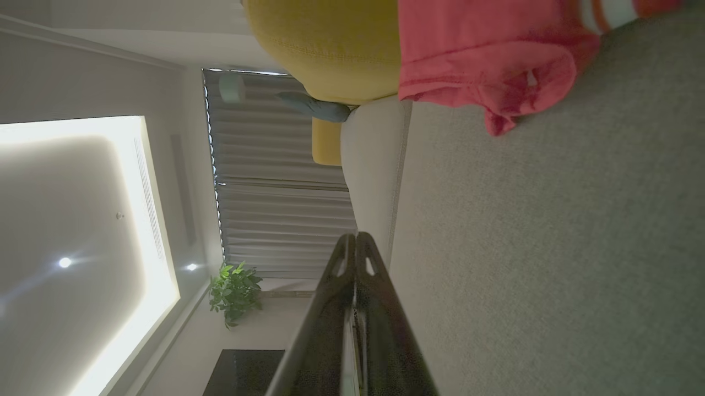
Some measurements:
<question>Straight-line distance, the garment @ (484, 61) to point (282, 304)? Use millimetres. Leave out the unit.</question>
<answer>4067</answer>
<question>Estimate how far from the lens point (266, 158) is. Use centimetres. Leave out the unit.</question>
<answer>376.5</answer>
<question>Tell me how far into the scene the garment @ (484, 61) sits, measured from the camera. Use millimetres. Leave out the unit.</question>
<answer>129</answer>
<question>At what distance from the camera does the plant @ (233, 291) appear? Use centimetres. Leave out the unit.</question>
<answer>346.5</answer>
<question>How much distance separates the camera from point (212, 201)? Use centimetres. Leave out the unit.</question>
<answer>390.9</answer>
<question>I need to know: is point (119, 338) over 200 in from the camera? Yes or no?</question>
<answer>No.</answer>
